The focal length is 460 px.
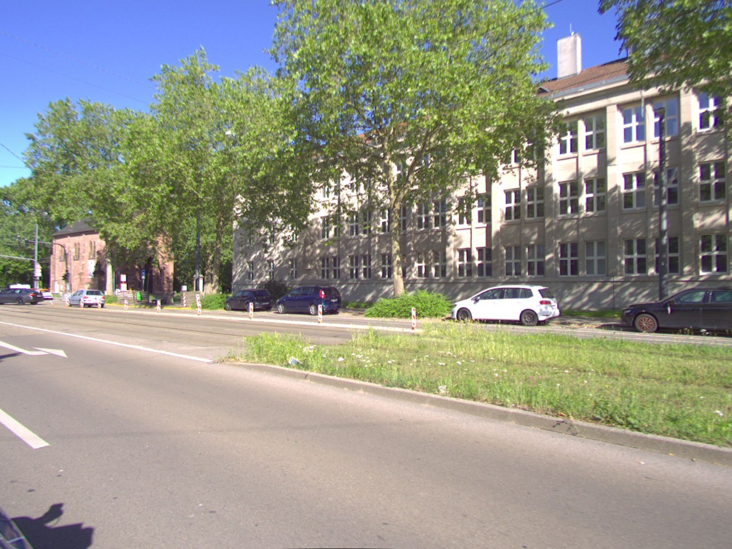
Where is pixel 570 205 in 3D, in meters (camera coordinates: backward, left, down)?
(-27.60, -11.98, -3.94)

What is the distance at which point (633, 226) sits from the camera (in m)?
25.3

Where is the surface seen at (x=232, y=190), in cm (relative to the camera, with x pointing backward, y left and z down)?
(-3083, 921, -563)

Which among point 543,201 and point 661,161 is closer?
point 661,161

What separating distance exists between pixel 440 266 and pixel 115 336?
23.8 metres

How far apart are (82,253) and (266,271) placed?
127ft

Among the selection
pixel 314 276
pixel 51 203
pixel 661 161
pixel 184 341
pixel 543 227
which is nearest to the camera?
pixel 184 341

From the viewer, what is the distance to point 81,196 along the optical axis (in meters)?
39.8

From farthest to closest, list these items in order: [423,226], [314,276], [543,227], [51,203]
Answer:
[51,203]
[314,276]
[423,226]
[543,227]

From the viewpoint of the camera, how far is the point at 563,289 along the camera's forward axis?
88.8 feet

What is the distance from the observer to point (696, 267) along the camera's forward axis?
77.1ft

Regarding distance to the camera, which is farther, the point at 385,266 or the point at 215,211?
the point at 385,266

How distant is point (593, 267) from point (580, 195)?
4.11 m

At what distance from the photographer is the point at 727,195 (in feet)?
90.7

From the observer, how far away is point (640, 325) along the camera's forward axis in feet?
51.8

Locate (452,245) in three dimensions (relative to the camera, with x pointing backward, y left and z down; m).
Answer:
(-31.74, -5.88, -1.90)

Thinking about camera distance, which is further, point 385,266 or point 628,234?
point 385,266

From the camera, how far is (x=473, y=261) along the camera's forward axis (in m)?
37.4

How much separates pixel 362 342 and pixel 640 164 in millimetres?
22195

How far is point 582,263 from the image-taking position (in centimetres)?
3133

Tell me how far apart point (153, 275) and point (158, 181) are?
132ft

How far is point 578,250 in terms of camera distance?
31.5 m

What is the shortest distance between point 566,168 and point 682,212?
6298 mm
